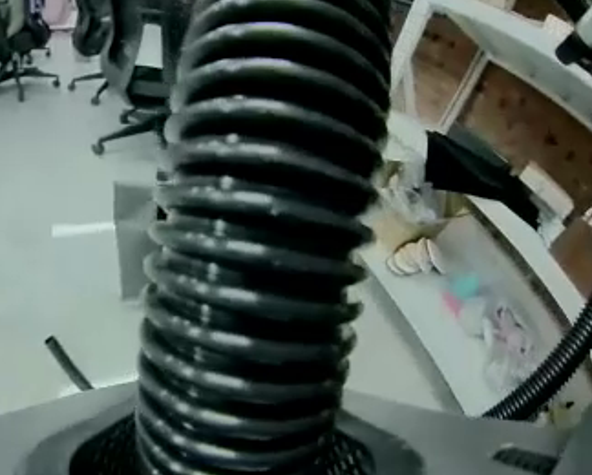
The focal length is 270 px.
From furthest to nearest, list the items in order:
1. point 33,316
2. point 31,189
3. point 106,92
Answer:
point 106,92 → point 31,189 → point 33,316

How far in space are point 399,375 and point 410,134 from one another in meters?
0.84

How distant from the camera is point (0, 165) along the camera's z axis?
2.735 feet

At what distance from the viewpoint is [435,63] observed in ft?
4.42

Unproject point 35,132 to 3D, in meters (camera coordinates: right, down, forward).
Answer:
(-1.438, -0.638, 1.076)

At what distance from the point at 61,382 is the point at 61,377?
0.01 meters

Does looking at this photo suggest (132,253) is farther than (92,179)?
No

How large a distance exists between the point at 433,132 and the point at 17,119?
7.176 feet

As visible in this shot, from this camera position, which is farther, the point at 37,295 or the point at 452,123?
the point at 452,123

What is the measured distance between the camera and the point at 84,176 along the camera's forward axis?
1008 millimetres

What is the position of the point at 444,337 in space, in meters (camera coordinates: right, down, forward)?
(0.540, 0.342, 0.952)

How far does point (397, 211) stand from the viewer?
1.07 m

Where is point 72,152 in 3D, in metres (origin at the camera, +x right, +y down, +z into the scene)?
(-1.113, -0.458, 1.081)

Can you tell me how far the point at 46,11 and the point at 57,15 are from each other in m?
0.09

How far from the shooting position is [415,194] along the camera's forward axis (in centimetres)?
103.8

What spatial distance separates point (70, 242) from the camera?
77.3 cm

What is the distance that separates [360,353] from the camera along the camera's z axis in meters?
0.97

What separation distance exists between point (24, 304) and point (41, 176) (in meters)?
0.70

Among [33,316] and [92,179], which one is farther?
[92,179]

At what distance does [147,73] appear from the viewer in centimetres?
89.7

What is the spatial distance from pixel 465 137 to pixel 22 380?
1599 millimetres

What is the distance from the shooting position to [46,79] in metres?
1.54

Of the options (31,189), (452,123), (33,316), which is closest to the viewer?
(33,316)
